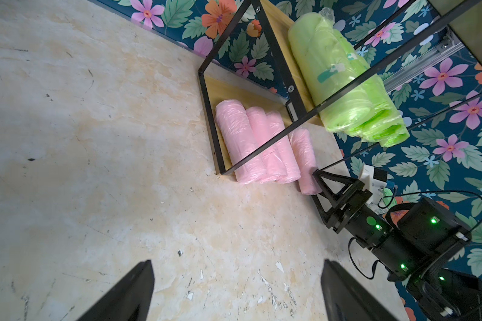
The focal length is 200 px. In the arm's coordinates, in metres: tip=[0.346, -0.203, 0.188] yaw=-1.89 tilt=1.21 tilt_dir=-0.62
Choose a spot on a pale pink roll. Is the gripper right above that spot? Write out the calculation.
Pale pink roll: at (232, 119)
Where the gripper would land: (135, 297)
Error right in the image ~ 0.067 m
Error up in the image ~ 0.233 m
Image right, in the arm's axes = (cos(yaw), sin(yaw)) = (cos(-1.89), sin(-1.89)) = (-0.314, -0.949)
Image up, in the arm's axes = (-sin(yaw), cos(yaw)) = (0.949, -0.314)
Move = error right * image right + error up * image up = 0.067 * (-0.314, -0.949) + 0.233 * (0.949, -0.314) = (0.200, -0.137) m
Goal = tip + move = (0.346, -0.203) + (0.200, -0.137) = (0.546, -0.340) m
Distance to move = sqrt(0.200**2 + (-0.137)**2) = 0.242 m
Lined up (within 0.02 m)? 0.242 >= 0.02, so no
